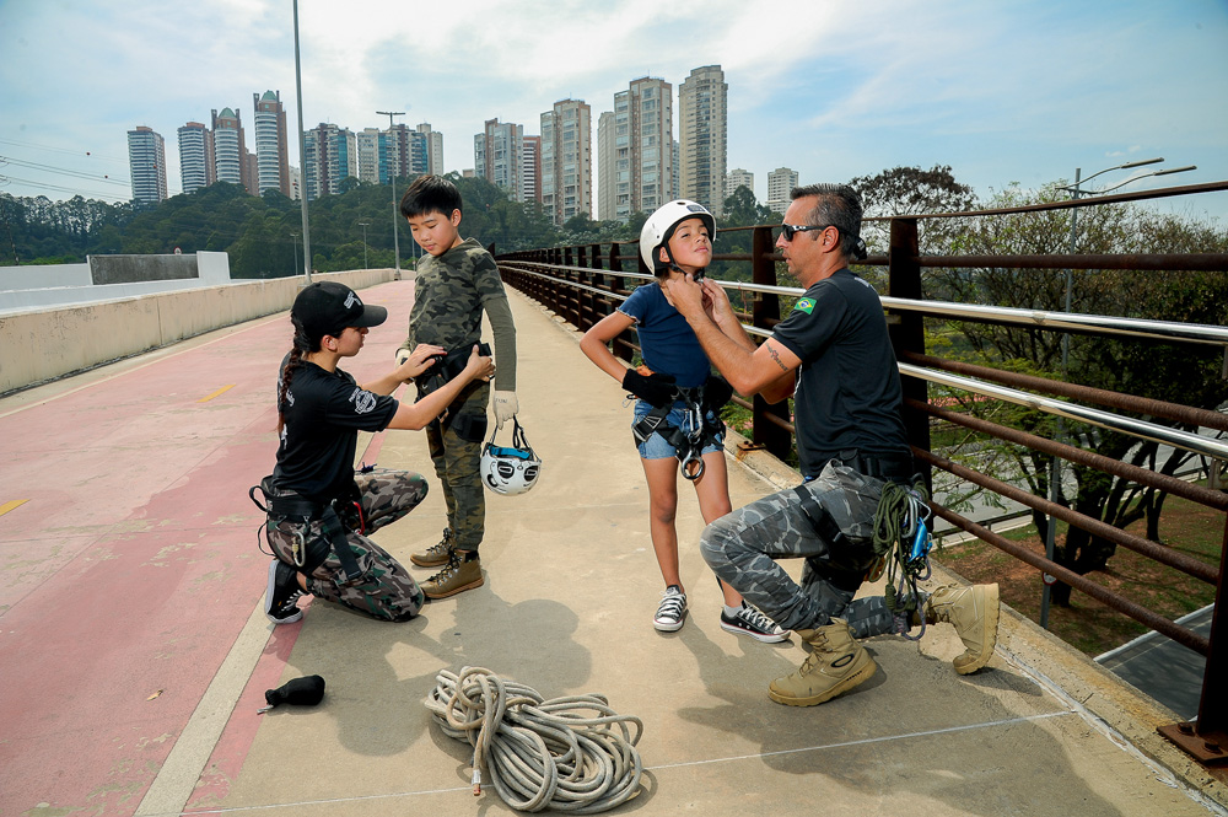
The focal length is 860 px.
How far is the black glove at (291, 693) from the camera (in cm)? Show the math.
Endpoints: (264, 693), (324, 691)
Actual size ≈ 21.3 cm
Size in pixels = sqrt((324 - 264)^2 + (693 - 691)^2) = 60 px
Depth = focal length * actual size / size in pixels = 860 * 21.3 / 60 = 305.3 cm
